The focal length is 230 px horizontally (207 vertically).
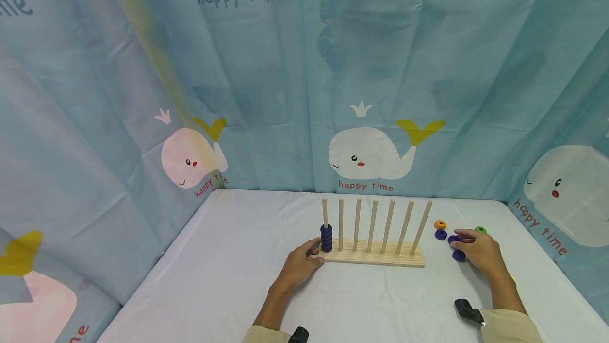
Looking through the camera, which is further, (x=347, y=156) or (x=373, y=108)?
(x=347, y=156)

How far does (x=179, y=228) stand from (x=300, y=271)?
0.430 metres

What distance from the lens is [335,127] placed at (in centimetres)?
63.6

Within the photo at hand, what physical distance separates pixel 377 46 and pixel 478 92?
265 mm

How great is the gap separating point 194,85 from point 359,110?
1.452 feet

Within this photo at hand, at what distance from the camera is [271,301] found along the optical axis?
0.432m

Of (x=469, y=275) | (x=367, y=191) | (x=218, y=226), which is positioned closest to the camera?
(x=469, y=275)

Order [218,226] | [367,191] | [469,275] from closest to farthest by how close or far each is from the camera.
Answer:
[469,275] → [218,226] → [367,191]

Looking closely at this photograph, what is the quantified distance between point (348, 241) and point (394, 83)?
1.524 feet

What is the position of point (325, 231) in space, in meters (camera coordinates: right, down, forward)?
(0.051, 0.162, 0.543)

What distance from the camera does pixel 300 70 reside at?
55.1cm

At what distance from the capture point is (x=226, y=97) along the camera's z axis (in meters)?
0.621

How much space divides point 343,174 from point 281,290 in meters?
0.424

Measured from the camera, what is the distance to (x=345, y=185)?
77.1cm

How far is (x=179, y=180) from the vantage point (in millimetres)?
706

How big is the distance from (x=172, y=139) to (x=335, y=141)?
480mm

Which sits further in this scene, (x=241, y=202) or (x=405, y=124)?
(x=241, y=202)

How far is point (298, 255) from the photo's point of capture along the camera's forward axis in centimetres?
52.6

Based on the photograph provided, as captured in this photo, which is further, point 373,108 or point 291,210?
point 291,210

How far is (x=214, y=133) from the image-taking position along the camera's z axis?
0.691 m

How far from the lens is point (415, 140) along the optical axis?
2.011 feet

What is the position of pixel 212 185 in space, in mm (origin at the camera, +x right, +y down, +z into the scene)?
(-344, 58, 853)

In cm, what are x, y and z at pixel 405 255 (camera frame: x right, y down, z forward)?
(26.0, 23.9, 57.0)
